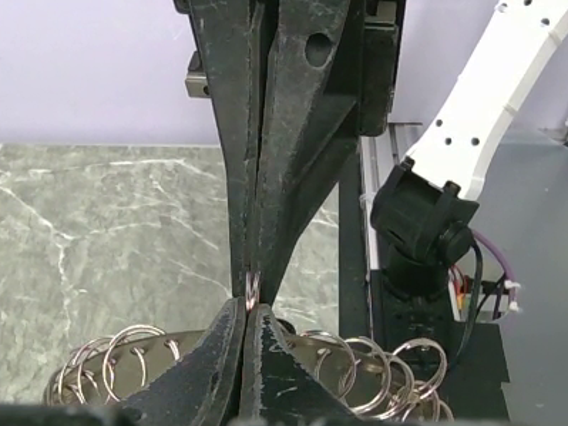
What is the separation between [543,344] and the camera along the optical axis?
21.26 inches

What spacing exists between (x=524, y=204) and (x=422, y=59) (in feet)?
0.749

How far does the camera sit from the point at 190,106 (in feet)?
2.633

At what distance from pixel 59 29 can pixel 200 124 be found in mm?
223

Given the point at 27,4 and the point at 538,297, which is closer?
the point at 538,297

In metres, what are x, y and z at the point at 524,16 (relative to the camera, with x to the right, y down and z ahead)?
(0.187, -0.152, 0.444)

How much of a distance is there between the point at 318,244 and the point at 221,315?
1.702 feet

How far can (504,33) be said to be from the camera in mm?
452

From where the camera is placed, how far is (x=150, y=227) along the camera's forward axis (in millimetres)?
671

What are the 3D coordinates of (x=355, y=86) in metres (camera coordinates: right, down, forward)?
(0.023, -0.040, 0.181)

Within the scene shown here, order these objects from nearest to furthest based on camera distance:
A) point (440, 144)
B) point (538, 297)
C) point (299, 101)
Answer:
1. point (299, 101)
2. point (440, 144)
3. point (538, 297)

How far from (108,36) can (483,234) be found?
53.3 centimetres

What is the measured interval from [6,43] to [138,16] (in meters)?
0.191

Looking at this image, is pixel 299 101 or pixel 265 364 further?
pixel 299 101

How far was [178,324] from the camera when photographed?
56.9 cm

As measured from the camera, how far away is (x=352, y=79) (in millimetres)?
178

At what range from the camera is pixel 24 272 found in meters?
0.622

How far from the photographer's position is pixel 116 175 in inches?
29.23

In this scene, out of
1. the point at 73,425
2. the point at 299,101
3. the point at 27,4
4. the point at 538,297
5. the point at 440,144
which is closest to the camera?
the point at 73,425

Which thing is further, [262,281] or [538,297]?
[538,297]

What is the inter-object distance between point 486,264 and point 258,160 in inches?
20.29

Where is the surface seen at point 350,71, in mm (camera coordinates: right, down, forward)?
(20, -43, 174)

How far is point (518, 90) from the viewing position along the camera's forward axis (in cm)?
45.1
